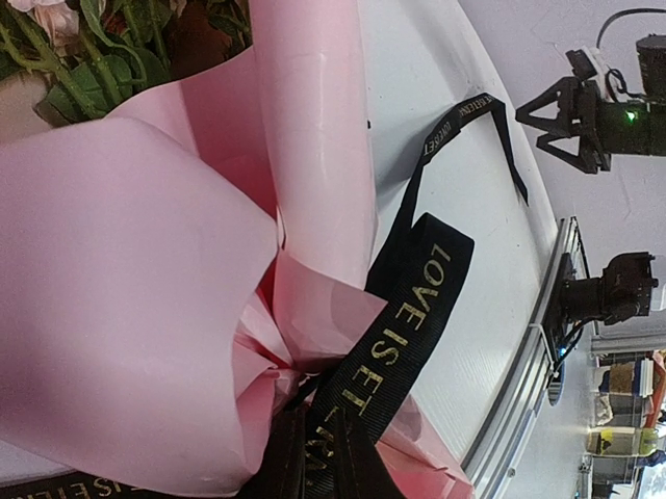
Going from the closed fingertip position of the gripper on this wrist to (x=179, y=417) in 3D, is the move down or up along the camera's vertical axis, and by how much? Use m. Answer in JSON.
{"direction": "up", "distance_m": 0.018}

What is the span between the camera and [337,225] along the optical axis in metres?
0.107

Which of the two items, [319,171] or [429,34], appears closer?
[319,171]

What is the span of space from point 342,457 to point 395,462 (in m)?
0.075

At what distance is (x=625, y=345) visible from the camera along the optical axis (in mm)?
546

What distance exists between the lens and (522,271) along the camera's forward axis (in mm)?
395

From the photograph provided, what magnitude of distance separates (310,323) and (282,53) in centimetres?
7.7

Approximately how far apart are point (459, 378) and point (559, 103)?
29.5 centimetres

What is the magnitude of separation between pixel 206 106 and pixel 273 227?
0.198 ft

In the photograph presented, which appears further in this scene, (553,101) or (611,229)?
(611,229)

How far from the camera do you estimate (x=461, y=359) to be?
0.279 meters

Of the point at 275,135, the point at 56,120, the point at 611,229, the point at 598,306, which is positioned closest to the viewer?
the point at 275,135

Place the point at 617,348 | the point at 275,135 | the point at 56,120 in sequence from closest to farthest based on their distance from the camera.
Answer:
the point at 275,135 < the point at 56,120 < the point at 617,348

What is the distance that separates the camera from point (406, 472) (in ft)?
0.407

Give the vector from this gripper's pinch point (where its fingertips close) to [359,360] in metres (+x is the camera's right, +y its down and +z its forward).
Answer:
(0.011, -0.014, 0.015)

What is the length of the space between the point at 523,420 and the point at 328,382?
0.359 meters

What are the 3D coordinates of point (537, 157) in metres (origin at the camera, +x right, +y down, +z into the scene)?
(0.377, -0.151, 0.536)

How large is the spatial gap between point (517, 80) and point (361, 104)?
1.809 ft

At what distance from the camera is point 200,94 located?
0.118 meters

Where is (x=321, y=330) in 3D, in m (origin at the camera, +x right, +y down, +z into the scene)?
(-0.001, 0.026, 0.103)

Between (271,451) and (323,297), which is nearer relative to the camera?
(271,451)

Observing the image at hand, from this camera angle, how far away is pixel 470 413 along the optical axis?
0.920 feet

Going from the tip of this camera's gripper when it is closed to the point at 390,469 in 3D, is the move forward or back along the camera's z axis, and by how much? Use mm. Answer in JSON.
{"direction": "forward", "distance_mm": 29}

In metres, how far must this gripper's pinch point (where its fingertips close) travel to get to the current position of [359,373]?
0.020

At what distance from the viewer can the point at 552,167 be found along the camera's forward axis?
0.530 m

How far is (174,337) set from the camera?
63mm

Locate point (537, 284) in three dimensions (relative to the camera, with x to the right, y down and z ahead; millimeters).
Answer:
(297, 58, 430)
